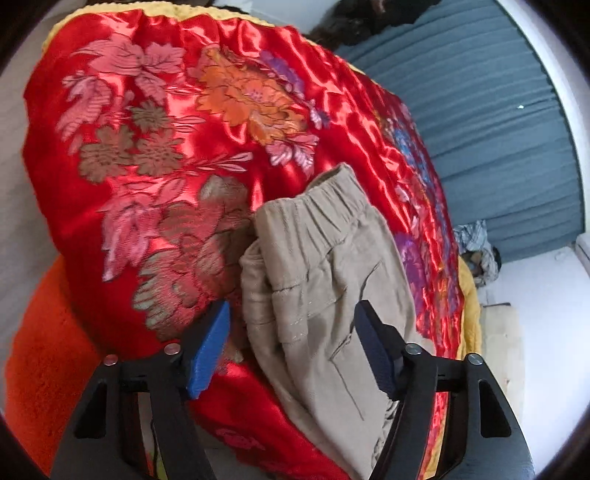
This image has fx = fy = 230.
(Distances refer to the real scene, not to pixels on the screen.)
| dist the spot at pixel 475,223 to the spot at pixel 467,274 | 819 mm |
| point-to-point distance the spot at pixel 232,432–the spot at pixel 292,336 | 66 mm |
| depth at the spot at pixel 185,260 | 99 mm |
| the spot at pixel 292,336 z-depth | 106 mm |
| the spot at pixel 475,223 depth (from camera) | 1858 mm |
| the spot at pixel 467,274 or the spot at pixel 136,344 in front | The spot at pixel 136,344 |
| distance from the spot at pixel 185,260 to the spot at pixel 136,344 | 47 mm |
